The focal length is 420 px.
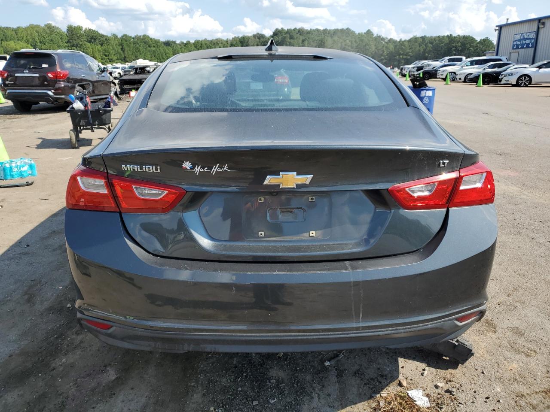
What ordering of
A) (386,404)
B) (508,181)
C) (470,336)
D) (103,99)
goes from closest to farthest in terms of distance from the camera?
(386,404)
(470,336)
(508,181)
(103,99)

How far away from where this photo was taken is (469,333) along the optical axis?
2699 millimetres

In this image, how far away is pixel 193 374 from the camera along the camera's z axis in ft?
7.68

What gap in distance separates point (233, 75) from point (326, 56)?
2.48 ft

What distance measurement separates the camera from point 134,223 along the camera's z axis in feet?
5.86

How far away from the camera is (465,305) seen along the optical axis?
1.90m

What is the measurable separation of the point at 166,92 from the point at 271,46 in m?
1.01

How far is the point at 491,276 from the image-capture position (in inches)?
134

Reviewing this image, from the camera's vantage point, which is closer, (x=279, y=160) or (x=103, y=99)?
(x=279, y=160)

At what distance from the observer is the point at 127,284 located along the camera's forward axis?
5.83ft

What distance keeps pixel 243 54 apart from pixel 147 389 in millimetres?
2242

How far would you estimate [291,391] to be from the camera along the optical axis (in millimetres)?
2217

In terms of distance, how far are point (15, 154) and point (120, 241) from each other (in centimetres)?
782

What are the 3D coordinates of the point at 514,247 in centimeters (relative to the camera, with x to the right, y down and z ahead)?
(219, 38, 386)

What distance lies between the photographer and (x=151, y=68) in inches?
1037

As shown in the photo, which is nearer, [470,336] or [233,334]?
[233,334]

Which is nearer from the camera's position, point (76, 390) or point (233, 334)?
point (233, 334)

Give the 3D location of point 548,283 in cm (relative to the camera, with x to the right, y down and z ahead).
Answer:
(212, 60, 326)

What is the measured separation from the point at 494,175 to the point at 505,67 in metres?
31.2

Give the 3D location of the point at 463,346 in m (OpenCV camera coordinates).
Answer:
(1.03, 0.77, 2.31)

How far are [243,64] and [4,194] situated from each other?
4.48 meters

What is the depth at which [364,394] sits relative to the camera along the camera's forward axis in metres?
2.20

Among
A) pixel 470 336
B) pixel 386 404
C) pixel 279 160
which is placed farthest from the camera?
pixel 470 336
